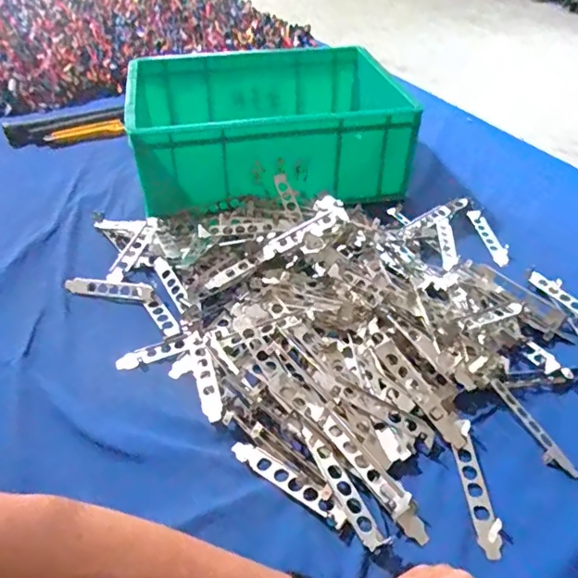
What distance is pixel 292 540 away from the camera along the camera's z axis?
41.8cm

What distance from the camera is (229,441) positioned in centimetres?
48.4

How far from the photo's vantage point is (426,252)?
70.2 cm

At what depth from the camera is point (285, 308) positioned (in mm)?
566

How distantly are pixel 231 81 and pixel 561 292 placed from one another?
0.662 m

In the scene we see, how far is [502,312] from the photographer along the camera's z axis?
1.898 feet

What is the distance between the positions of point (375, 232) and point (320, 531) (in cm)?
38.6

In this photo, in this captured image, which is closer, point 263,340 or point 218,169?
point 263,340

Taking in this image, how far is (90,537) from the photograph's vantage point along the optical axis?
9.93 inches

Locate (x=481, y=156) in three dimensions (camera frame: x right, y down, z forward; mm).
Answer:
(337, -233, 925)

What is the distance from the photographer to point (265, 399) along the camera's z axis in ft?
1.675

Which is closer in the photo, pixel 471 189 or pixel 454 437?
pixel 454 437

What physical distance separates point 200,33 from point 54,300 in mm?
1096

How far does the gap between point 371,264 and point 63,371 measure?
1.187 feet

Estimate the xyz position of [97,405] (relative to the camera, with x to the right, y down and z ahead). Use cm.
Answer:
(-18.8, 11.4, 51.9)

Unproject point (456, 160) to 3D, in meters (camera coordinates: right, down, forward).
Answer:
(0.289, -0.222, 0.913)

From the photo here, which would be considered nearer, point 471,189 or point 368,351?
point 368,351

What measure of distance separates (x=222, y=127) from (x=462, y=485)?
50.8 centimetres

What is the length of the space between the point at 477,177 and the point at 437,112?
209 millimetres

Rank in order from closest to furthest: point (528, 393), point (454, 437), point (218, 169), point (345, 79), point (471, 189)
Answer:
point (454, 437)
point (528, 393)
point (218, 169)
point (471, 189)
point (345, 79)

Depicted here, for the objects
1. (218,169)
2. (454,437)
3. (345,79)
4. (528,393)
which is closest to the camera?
(454,437)

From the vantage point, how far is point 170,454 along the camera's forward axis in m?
0.479

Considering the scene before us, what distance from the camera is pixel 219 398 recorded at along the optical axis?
505 millimetres
